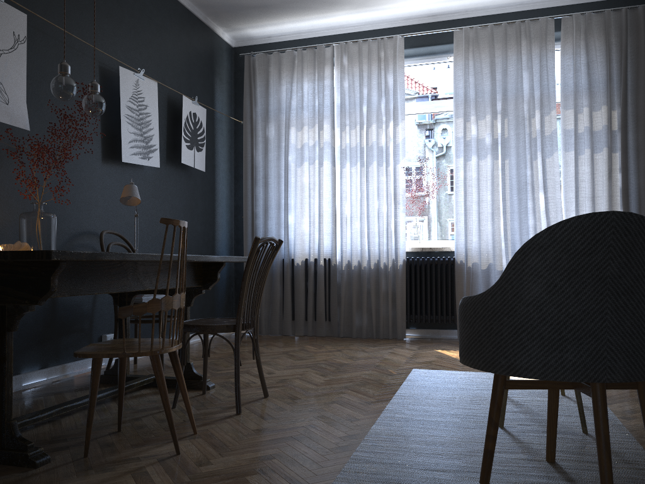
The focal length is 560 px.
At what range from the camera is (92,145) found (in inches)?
146

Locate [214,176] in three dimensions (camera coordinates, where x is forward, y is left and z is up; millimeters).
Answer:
(5376, 1040, 720)

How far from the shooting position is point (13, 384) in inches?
120

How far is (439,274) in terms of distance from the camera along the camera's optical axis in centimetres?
501

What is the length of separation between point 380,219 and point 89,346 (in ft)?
11.1

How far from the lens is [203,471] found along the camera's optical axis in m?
1.84

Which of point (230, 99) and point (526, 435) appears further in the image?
point (230, 99)

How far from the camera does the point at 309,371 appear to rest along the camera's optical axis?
355 centimetres

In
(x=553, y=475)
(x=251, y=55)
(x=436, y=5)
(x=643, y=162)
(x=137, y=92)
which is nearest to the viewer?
(x=553, y=475)

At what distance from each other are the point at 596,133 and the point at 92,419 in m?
4.35

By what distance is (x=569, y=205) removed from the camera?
4.69 meters

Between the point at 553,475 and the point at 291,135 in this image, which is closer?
the point at 553,475

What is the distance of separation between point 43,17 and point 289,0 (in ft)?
7.36

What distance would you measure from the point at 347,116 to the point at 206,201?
60.6 inches

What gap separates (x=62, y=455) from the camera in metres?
1.99

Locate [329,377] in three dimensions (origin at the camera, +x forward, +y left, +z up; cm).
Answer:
(337, -4, -76)

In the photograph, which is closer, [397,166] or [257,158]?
[397,166]

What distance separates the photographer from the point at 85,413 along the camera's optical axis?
8.41ft

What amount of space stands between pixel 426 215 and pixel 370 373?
2340mm

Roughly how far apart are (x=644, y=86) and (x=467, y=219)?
1.75 metres

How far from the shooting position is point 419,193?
5.44 meters

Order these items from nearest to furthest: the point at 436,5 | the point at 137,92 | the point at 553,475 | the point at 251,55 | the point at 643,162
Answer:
the point at 553,475 < the point at 137,92 < the point at 643,162 < the point at 436,5 < the point at 251,55

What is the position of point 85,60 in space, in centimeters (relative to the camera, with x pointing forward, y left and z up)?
(366, 155, 125)
